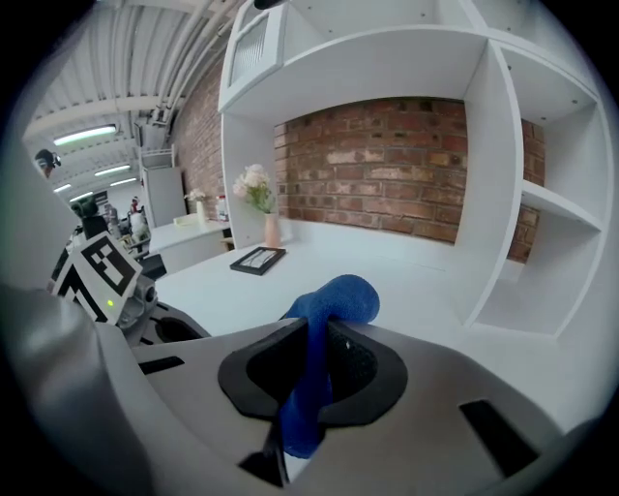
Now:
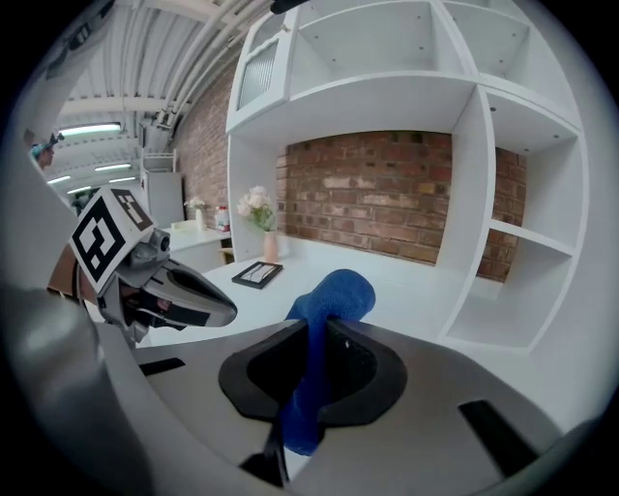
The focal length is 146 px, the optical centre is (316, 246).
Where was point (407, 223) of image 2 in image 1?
[421, 198]
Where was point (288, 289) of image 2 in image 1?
[291, 274]
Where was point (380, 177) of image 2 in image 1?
[389, 149]
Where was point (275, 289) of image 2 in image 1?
[277, 274]
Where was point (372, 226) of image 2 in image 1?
[383, 203]
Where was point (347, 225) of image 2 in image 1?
[355, 203]
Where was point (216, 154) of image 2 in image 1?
[212, 143]
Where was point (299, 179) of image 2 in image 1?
[300, 158]
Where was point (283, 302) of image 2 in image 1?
[285, 288]
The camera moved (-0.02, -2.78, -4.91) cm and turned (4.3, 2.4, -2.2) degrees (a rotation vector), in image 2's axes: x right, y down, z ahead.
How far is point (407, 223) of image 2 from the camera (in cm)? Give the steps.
Same point in image 1: (421, 198)
Lens distortion: too large to triangulate
Depth by eye: about 47.1 cm
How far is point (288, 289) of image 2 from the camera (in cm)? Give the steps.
Same point in image 1: (291, 274)
Lens distortion: small
With the camera's turn undone = (291, 274) rotated by (-4.3, -2.4, 2.2) degrees = (283, 285)
Disparity in x = 283 - 288 = -5 px, too small to triangulate
Depth by eye: about 40.8 cm
